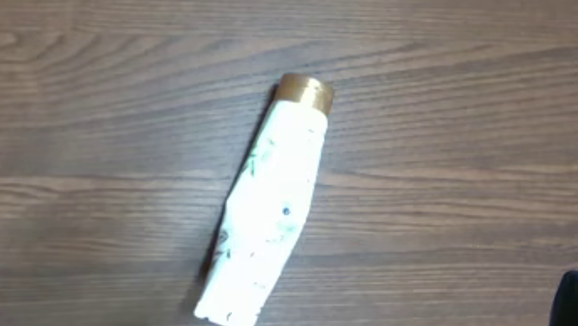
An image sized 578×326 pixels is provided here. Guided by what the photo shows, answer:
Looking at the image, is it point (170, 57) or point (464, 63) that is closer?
point (170, 57)

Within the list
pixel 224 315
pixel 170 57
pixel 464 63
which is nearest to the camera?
pixel 224 315

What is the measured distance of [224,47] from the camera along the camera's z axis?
0.483 meters

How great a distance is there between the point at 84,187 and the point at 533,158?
0.412 metres

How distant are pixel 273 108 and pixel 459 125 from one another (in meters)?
0.187

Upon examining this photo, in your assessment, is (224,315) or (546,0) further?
(546,0)

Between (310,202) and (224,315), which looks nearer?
(224,315)

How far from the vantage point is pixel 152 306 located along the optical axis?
1.473ft

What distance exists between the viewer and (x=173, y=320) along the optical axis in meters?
0.452

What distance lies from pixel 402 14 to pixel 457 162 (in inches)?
5.89

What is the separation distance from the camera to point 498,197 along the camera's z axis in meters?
0.524

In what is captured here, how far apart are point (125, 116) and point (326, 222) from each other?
197mm

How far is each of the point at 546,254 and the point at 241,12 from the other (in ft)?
1.181

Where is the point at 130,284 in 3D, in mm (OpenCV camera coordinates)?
(-129, 98, 447)

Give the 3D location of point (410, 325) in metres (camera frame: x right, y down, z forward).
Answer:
(0.104, 0.139, 0.493)

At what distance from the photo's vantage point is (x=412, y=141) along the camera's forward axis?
0.512 m

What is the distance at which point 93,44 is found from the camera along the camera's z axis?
1.504ft

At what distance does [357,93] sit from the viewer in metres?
0.505

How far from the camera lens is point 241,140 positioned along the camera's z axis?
478 mm

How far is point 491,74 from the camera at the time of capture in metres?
0.536

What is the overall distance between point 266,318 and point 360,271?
0.297ft

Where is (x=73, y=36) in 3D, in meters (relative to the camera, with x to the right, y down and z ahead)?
(-0.188, -0.110, 0.455)

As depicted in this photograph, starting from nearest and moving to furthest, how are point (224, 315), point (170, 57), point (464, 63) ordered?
point (224, 315) < point (170, 57) < point (464, 63)
